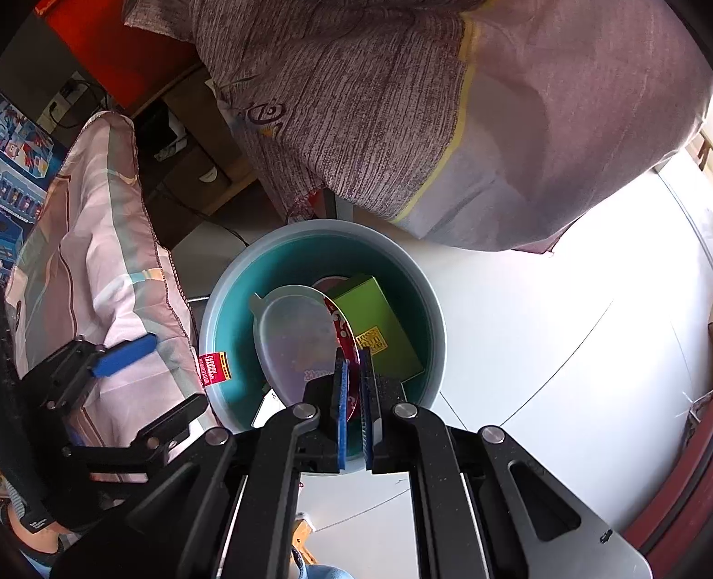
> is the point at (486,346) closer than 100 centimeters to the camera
Yep
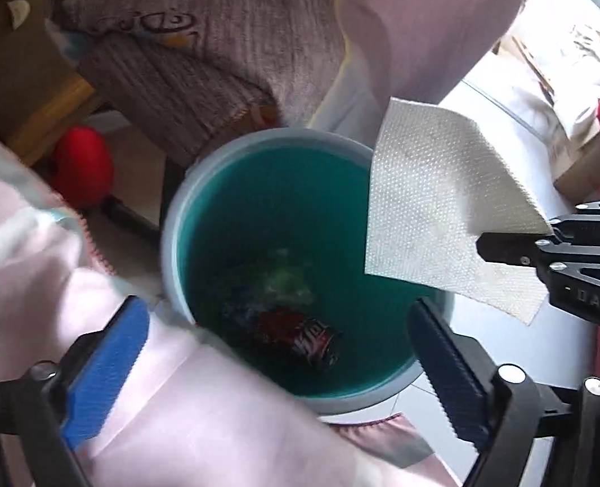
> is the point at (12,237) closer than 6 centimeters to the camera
Nope
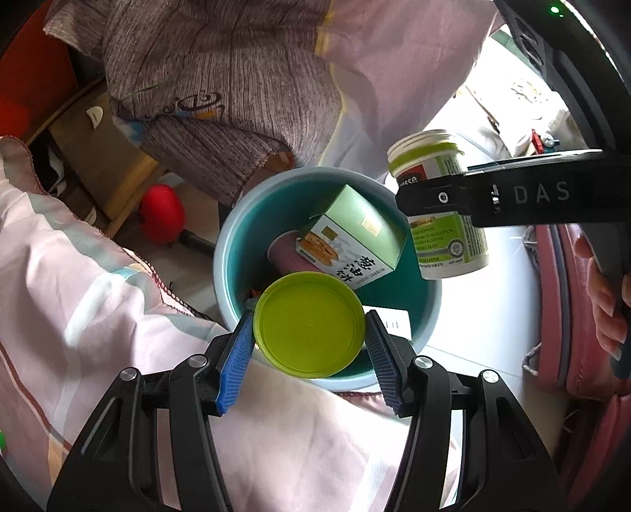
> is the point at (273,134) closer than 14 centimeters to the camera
Nope
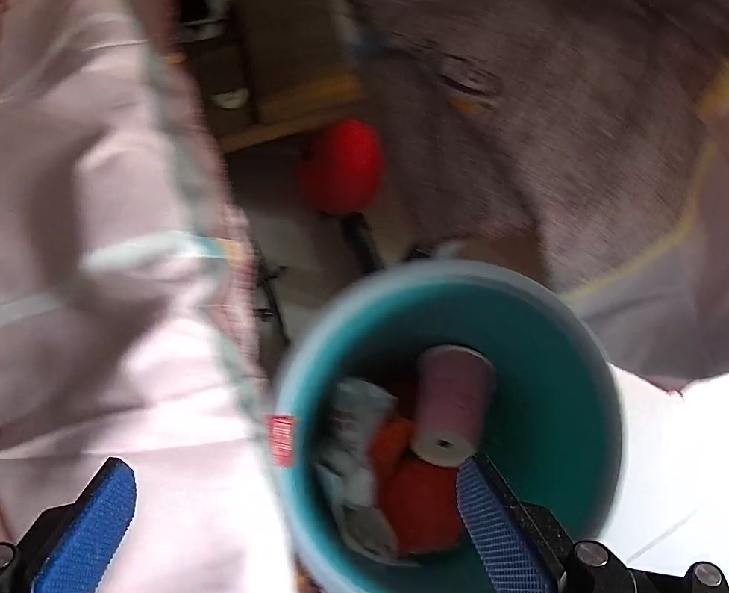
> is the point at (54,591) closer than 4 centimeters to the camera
Nope
